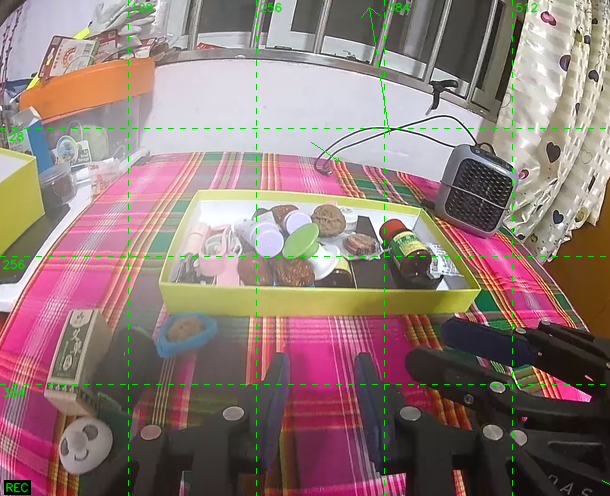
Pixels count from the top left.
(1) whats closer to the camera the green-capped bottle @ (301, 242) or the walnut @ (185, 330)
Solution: the walnut
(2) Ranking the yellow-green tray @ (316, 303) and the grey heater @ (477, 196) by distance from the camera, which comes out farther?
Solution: the grey heater
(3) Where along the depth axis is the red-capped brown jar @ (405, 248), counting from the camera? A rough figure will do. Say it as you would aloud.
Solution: twenty-three centimetres
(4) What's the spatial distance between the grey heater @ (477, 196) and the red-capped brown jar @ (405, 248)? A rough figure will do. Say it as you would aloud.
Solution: twenty-three centimetres
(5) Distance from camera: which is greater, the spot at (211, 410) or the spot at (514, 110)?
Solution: the spot at (514, 110)
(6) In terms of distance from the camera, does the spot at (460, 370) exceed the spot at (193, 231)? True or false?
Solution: false
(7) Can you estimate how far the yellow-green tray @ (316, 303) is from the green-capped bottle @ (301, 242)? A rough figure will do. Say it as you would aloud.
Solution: five centimetres
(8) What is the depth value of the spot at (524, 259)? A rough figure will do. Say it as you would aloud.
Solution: thirty-seven centimetres
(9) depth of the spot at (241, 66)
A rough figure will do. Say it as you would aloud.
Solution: fifty-one centimetres
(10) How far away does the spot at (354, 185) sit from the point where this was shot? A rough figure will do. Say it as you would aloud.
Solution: forty-six centimetres
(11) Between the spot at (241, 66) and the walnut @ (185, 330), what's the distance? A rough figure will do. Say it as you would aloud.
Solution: fifty-eight centimetres
